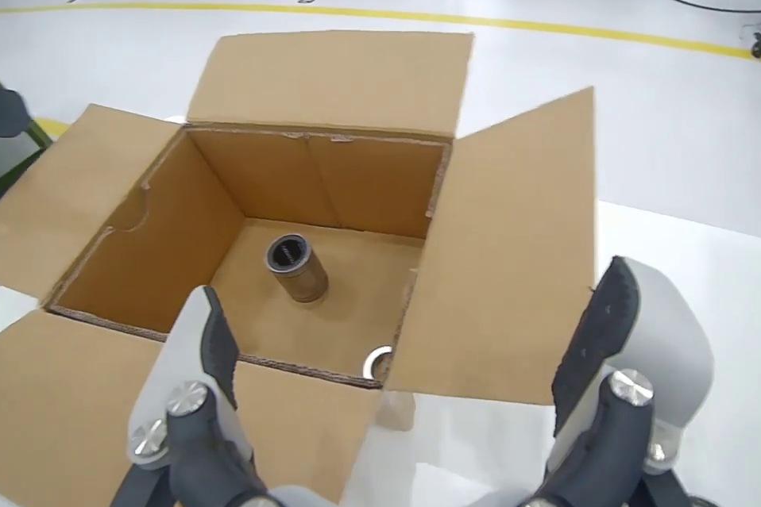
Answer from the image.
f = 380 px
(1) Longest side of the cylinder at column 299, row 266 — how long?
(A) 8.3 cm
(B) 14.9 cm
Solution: A
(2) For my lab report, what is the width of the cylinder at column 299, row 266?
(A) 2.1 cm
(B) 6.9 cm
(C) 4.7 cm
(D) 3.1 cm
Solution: C
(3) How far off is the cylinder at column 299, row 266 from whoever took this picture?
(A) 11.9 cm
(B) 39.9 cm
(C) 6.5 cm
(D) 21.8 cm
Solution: B
